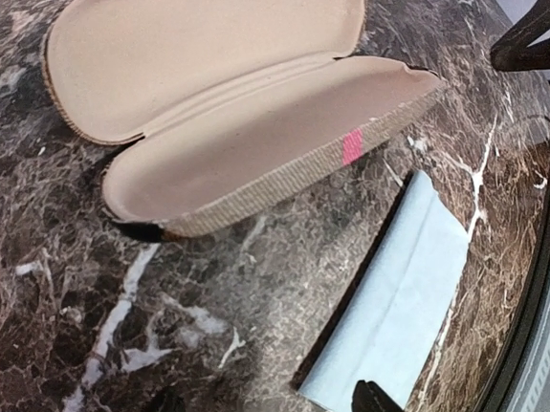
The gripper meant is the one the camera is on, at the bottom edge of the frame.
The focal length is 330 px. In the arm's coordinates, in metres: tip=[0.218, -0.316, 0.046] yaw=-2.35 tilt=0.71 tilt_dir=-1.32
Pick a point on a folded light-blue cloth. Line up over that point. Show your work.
Folded light-blue cloth: at (396, 302)
Going straight down, the gripper lands at: (235, 374)
Offset right in the image ≈ 0.084 m
Offset up in the image ≈ 0.026 m
Image right, in the arm's axes = (cos(yaw), sin(yaw)) = (cos(-2.35), sin(-2.35)) = (-0.703, -0.711)
Image up, in the arm's axes = (-sin(yaw), cos(yaw)) = (0.711, -0.703)
Move = offset right · image right + offset up · image up = 0.084 · (-0.703, -0.711) + 0.026 · (0.711, -0.703) = (-0.041, -0.078) m
Goal = tip + move = (0.218, -0.316) + (-0.041, -0.078) = (0.177, -0.394) m
Distance to move = √((-0.041)² + (-0.078)²) = 0.088 m
Lined up already (within 0.02 m)? 0.088 ≥ 0.02, so no
